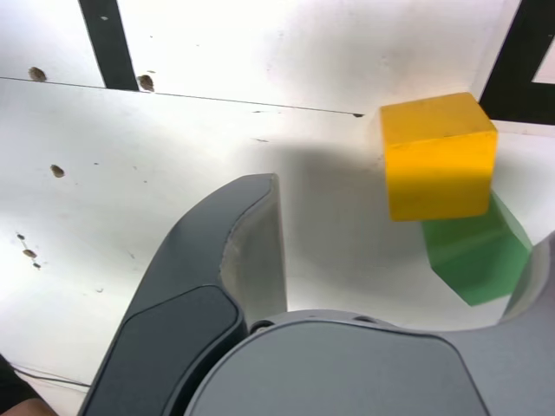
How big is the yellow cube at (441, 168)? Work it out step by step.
True size ~ 5.4 cm
Opposite edges: (436, 97), (446, 217)
Size in pixels = sqrt((446 - 436)**2 + (217 - 97)**2) = 120 px
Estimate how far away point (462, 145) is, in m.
0.13
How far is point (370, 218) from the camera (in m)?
0.21
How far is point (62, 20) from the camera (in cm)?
16.4
